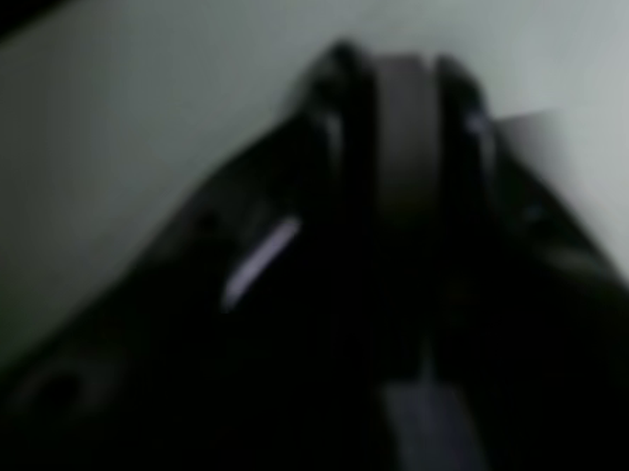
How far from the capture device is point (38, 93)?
0.329 m

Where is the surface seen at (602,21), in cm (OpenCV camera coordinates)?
(15.5, -11.5, 39.1)

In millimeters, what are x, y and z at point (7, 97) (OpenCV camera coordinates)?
(-128, -59, 326)

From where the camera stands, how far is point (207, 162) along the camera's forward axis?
0.334 metres

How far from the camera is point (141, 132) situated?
33.2 centimetres

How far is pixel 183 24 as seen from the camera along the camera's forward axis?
0.349 metres

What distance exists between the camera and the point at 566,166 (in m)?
0.363

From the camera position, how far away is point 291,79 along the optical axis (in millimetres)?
351

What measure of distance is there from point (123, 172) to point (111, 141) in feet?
0.048

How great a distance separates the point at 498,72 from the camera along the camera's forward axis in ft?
1.216

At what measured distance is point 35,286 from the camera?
12.17 inches

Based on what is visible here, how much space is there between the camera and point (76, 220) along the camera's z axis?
31.8 cm

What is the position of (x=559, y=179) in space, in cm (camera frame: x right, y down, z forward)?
(11.9, -2.8, 36.1)
